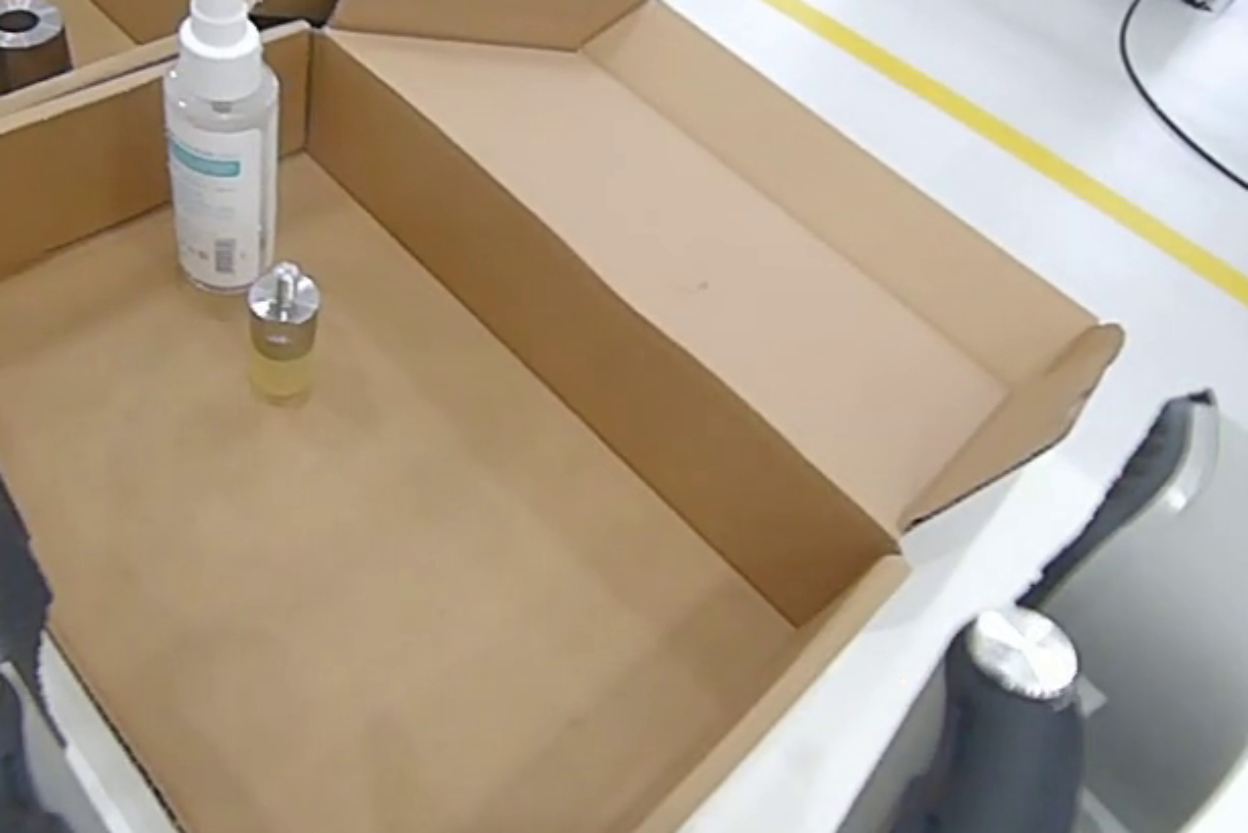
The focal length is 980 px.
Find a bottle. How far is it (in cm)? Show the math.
Position in the image: (222, 102)
Edges: (165, 123), (277, 123)
Size in the image = 277 − 165 = 112 px
Actual size ≈ 4.0 cm
Distance from the camera = focal length × actual size / size in the image = 980 × 4.0 / 112 = 35.0 cm
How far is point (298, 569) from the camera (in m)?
0.34
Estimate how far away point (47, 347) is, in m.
0.38
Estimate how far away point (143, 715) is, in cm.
30.2
